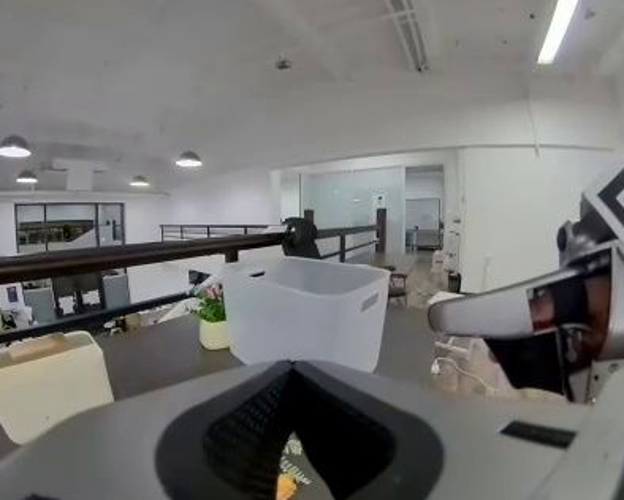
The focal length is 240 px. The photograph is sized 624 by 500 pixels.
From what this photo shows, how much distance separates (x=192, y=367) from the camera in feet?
1.577

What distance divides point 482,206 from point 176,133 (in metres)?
5.790

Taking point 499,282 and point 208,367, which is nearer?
point 208,367

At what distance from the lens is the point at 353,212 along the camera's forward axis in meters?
5.285

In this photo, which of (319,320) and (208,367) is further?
(208,367)

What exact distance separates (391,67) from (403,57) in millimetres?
266

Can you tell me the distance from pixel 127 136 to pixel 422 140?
5.657 meters

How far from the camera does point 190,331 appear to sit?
2.140 ft

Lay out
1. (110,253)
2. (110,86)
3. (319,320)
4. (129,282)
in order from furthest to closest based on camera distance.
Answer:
(129,282) > (110,86) > (110,253) > (319,320)

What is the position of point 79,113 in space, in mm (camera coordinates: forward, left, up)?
(2697, 4042, 2457)

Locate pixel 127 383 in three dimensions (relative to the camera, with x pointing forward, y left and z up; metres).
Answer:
(0.379, 0.382, -0.290)

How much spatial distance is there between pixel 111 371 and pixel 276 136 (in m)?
4.523

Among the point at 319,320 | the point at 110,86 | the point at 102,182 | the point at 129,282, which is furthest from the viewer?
the point at 129,282

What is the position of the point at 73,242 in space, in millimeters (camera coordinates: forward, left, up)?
(4272, 5916, 149)

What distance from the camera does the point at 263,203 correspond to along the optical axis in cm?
495.6

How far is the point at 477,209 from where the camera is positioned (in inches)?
123.57

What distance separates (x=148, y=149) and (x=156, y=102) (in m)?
1.846

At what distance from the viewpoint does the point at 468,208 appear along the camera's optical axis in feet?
10.511

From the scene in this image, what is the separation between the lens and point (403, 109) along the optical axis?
327.6cm

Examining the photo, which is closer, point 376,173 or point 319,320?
point 319,320

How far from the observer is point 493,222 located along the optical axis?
120.17 inches

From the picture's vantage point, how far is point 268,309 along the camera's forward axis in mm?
431

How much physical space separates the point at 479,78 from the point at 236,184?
4.973 meters
